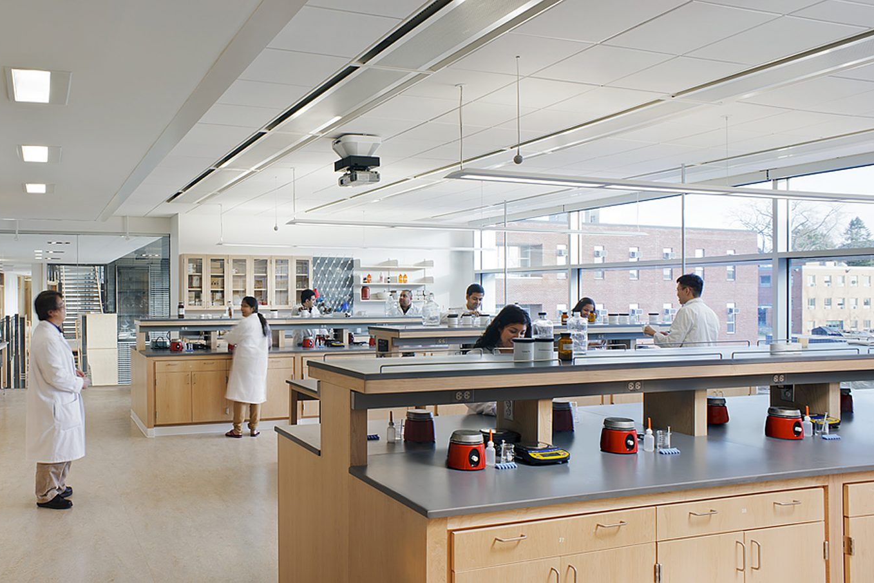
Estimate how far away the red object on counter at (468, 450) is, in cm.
272.7
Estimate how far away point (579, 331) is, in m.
4.664
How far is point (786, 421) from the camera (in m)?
3.361
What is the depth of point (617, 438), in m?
3.039
